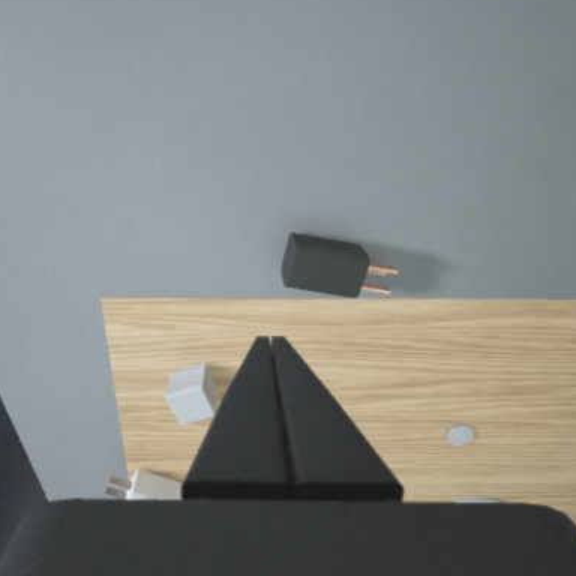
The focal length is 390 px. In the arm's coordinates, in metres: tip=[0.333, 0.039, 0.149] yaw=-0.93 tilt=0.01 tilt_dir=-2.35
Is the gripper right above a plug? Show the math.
Plug: pixel (329, 266)
Going straight down, the gripper lands at: (257, 246)
Gap right in the image ≈ 0.038 m
Gap up in the image ≈ -0.001 m
Image right, in the arm's axes = (cos(yaw), sin(yaw)) = (cos(-0.93), sin(-0.93)) = (0.598, -0.802)
Image up, in the arm's axes = (-sin(yaw), cos(yaw)) = (0.802, 0.598)
Move = gap right × image right + gap up × image up = 0.038 × (0.598, -0.802) + (-0.001) × (0.802, 0.598) = (0.022, -0.031) m
New position = tip + move = (0.333, 0.039) + (0.022, -0.031) = (0.355, 0.008) m
Length of the move = √(0.022² + (-0.031)²) = 0.038 m
Lined up (within 0.02 m)? 0.038 ≥ 0.02, so no
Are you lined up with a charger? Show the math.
Charger: pixel (144, 488)
Going straight down, the gripper lands at: (257, 246)
Gap right in the image ≈ -0.081 m
Gap up in the image ≈ -0.186 m
Image right, in the arm's axes = (cos(yaw), sin(yaw)) = (cos(-0.93), sin(-0.93)) = (0.598, -0.802)
Image up, in the arm's axes = (-sin(yaw), cos(yaw)) = (0.802, 0.598)
Move = gap right × image right + gap up × image up = -0.081 × (0.598, -0.802) + (-0.186) × (0.802, 0.598) = (-0.198, -0.046) m
New position = tip + move = (0.333, 0.039) + (-0.198, -0.046) = (0.135, -0.007) m
Length of the move = √((-0.198)² + (-0.046)²) = 0.203 m
Lined up (within 0.02 m)? 0.203 ≥ 0.02, so no
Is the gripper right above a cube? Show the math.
Cube: pixel (192, 393)
Going straight down, the gripper lands at: (257, 246)
Gap right in the image ≈ -0.040 m
Gap up in the image ≈ -0.089 m
Image right, in the arm's axes = (cos(yaw), sin(yaw)) = (cos(-0.93), sin(-0.93)) = (0.598, -0.802)
Image up, in the arm's axes = (-sin(yaw), cos(yaw)) = (0.802, 0.598)
Move = gap right × image right + gap up × image up = -0.040 × (0.598, -0.802) + (-0.089) × (0.802, 0.598) = (-0.095, -0.021) m
New position = tip + move = (0.333, 0.039) + (-0.095, -0.021) = (0.238, 0.018) m
Length of the move = √((-0.095)² + (-0.021)²) = 0.097 m
Lined up (within 0.02 m)? 0.097 ≥ 0.02, so no
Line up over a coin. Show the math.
Coin: pixel (459, 434)
Going straight down, the gripper lands at: (257, 246)
Gap right in the image ≈ 0.151 m
Gap up in the image ≈ -0.146 m
Image right, in the arm's axes = (cos(yaw), sin(yaw)) = (cos(-0.93), sin(-0.93)) = (0.598, -0.802)
Image up, in the arm's axes = (-sin(yaw), cos(yaw)) = (0.802, 0.598)
Move = gap right × image right + gap up × image up = 0.151 × (0.598, -0.802) + (-0.146) × (0.802, 0.598) = (-0.027, -0.208) m
New position = tip + move = (0.333, 0.039) + (-0.027, -0.208) = (0.306, -0.169) m
Length of the move = √((-0.027)² + (-0.208)²) = 0.210 m
Lined up to begin with (within 0.02 m)? 0.210 ≥ 0.02, so no
